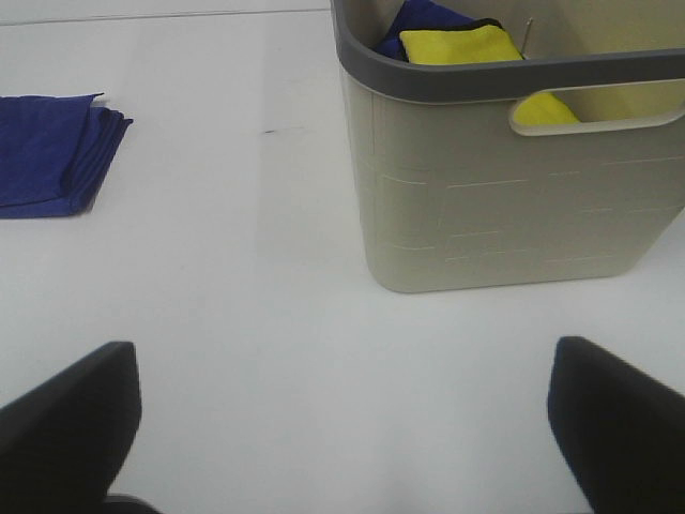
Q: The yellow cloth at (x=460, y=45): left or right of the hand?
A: Right.
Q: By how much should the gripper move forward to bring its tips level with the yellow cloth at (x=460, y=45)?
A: About 419 mm.
